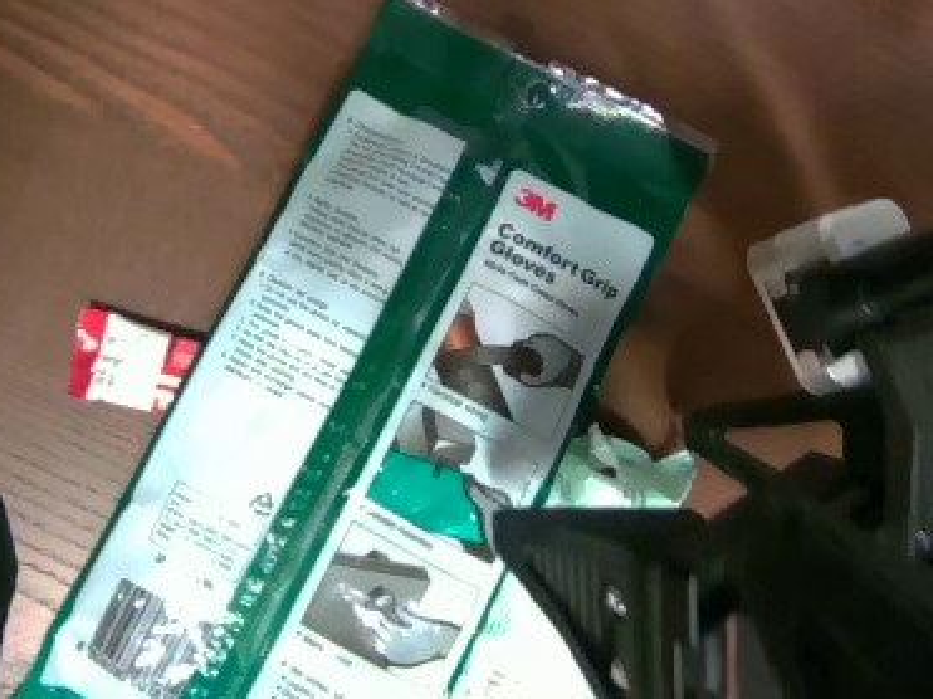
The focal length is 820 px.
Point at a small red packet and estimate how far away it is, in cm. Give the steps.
Location: (132, 353)
Endpoints: (117, 402), (143, 321)
Size in the image = sqrt((143 - 117)^2 + (402 - 321)^2) = 85 px
Real size ≈ 3.2 cm
Distance from the camera = focal length * real size / size in the image = 820 * 3.2 / 85 = 30.9 cm
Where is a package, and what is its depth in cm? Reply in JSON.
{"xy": [295, 574], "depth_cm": 28.5}
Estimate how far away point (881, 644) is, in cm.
7.0
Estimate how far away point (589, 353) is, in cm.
30.4
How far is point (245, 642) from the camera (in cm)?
28.1
